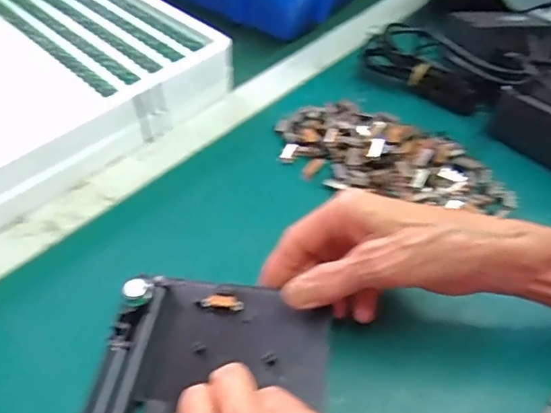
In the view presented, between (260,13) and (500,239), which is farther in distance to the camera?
(260,13)

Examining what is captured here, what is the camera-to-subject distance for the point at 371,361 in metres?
0.344

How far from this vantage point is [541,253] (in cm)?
30.2

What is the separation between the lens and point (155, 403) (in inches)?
11.82

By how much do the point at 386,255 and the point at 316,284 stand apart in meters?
0.043

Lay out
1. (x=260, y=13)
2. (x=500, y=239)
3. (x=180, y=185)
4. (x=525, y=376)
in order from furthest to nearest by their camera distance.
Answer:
(x=260, y=13) > (x=180, y=185) > (x=525, y=376) > (x=500, y=239)

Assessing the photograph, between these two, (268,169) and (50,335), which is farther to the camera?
(268,169)

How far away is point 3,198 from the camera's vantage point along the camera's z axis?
1.240 feet

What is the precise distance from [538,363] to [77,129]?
35.7 cm

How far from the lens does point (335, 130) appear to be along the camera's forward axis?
45.9 centimetres

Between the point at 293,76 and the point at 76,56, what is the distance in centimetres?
22.2

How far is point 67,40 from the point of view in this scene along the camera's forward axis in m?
0.488

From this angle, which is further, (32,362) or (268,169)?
(268,169)

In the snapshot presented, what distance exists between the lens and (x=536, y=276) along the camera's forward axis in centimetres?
31.0

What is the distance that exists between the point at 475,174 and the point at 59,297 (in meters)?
0.331

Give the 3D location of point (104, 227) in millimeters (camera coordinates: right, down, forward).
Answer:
(-133, 16, 395)

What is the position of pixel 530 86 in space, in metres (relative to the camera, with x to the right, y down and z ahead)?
(0.193, -0.095, 0.442)

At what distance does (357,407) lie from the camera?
324mm

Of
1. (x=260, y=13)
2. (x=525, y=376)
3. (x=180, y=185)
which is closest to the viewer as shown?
(x=525, y=376)

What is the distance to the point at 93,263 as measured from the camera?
367 mm

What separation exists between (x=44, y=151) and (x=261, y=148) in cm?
18.0

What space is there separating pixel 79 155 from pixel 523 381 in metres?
0.348

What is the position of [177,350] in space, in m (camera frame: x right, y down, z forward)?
(-0.060, 0.086, 0.320)
